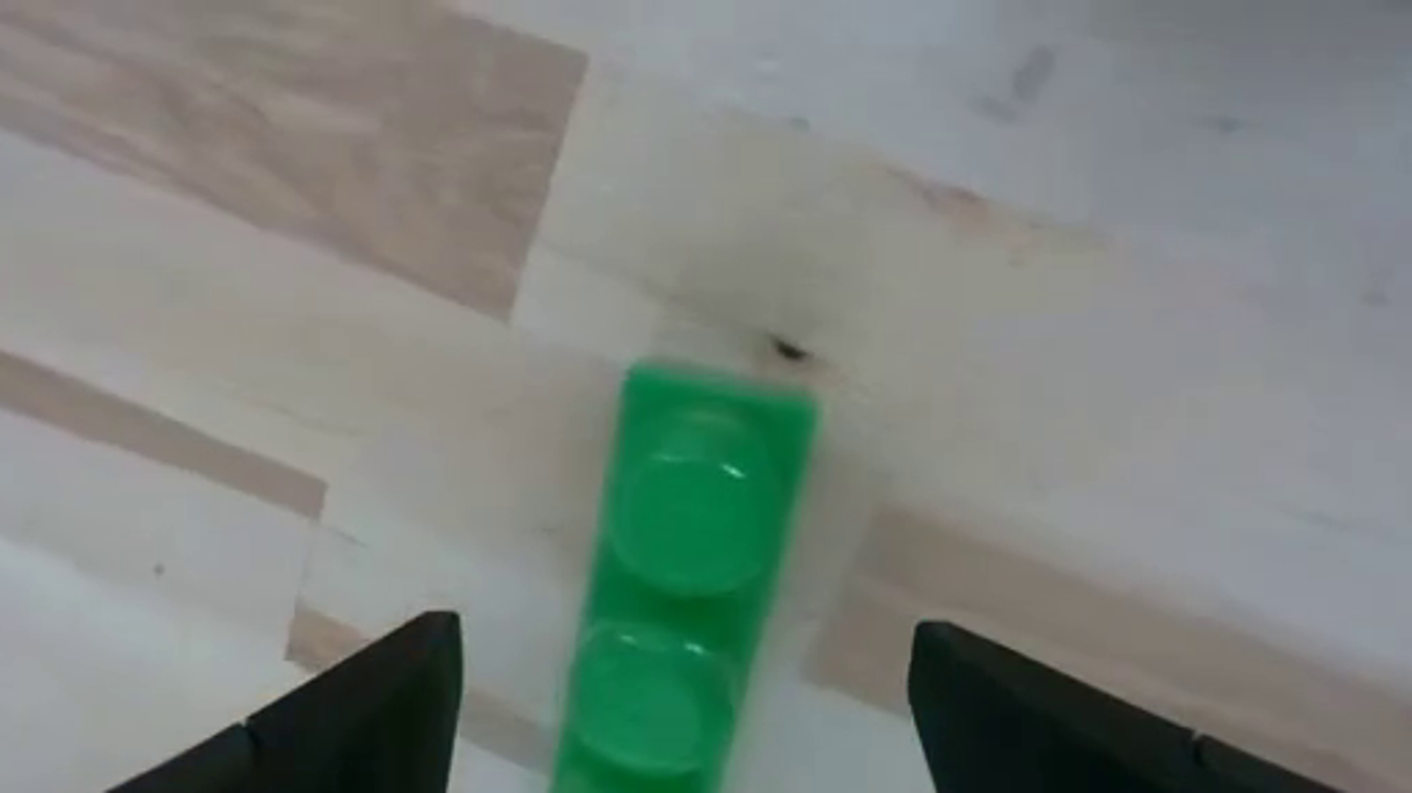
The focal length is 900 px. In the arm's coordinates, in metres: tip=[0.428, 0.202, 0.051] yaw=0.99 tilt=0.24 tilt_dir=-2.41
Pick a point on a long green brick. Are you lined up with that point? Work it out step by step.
Long green brick: at (672, 722)
Where the gripper would land: (712, 580)
Error right in the image ≈ -0.005 m
Error up in the image ≈ -0.024 m
Image right, in the arm's axes = (cos(yaw), sin(yaw)) = (cos(0.99), sin(0.99)) = (0.549, 0.836)
Image up, in the arm's axes = (-sin(yaw), cos(yaw)) = (-0.836, 0.549)
Move = error right × image right + error up × image up = -0.005 × (0.549, 0.836) + (-0.024) × (-0.836, 0.549) = (0.017, -0.017) m
Target = tip + move = (0.428, 0.202) + (0.017, -0.017) = (0.445, 0.185) m
Length of the move = √(0.017² + (-0.017)²) = 0.024 m
Lined up (within 0.02 m)? 0.024 ≥ 0.02, so no
